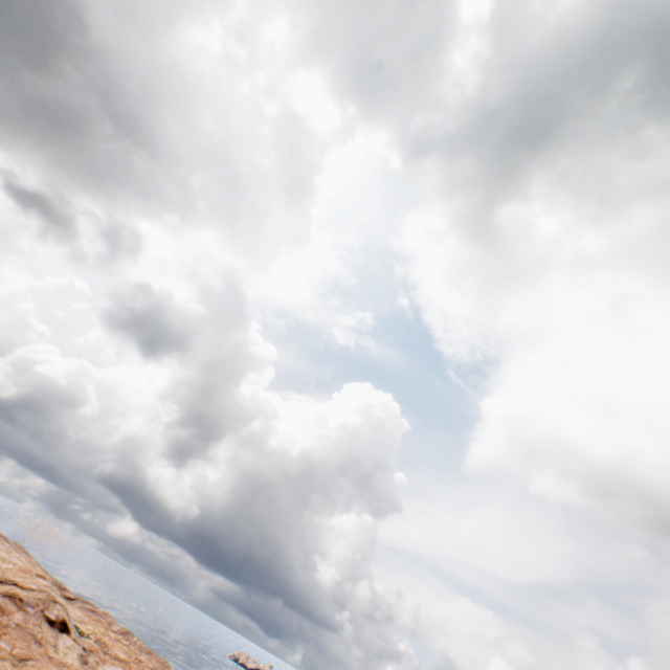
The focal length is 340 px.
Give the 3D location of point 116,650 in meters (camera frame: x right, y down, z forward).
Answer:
(-27.49, 39.75, 42.19)

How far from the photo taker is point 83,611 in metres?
45.4

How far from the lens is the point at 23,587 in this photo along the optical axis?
28266mm

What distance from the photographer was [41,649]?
25.2 m

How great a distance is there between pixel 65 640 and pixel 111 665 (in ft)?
51.8

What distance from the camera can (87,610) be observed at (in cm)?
4619

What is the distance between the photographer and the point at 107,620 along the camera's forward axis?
47.1 metres

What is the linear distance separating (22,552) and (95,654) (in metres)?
18.6

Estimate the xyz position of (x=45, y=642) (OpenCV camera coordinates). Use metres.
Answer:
(-22.44, 23.82, 25.97)

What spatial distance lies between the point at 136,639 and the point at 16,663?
33839 millimetres

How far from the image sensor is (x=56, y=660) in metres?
25.4

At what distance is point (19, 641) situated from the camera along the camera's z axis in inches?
957

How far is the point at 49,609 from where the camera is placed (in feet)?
93.7

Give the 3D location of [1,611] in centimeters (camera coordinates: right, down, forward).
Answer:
(-2473, 2053, 2484)

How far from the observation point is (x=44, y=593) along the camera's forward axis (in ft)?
96.6

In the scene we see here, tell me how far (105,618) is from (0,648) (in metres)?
32.6
